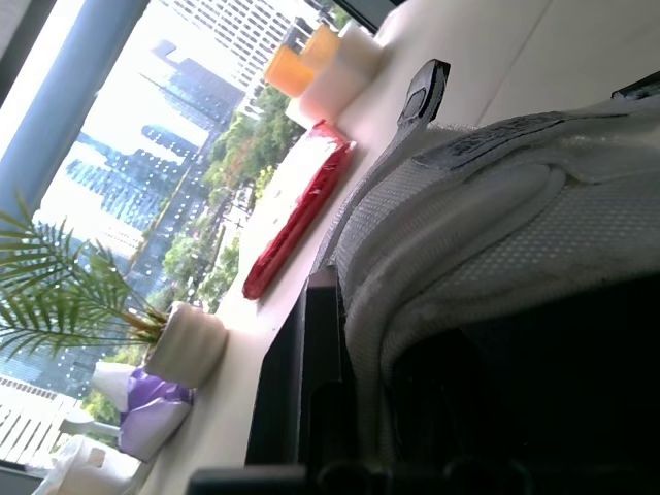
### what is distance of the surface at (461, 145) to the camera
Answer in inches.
It's 3.3 inches away.

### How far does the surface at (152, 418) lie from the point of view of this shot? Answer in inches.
About 21.6 inches.

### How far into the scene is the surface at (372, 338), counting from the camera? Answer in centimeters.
The camera is 6.3 centimeters from the surface at (372, 338).

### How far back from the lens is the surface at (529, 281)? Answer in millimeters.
61 millimeters.

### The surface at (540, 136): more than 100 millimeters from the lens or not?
No

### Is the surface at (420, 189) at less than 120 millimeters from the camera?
Yes

